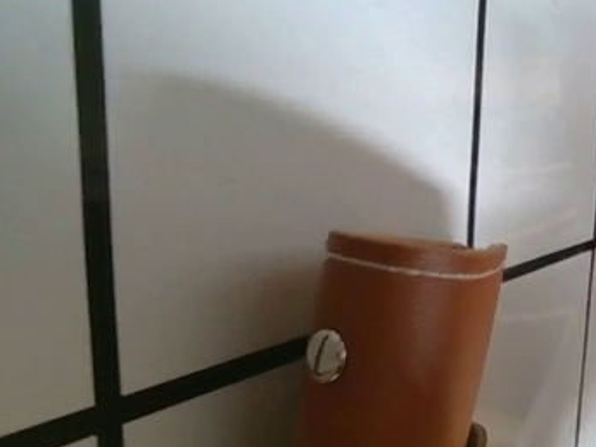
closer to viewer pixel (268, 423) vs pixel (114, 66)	pixel (114, 66)
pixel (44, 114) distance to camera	82 mm
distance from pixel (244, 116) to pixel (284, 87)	10 mm
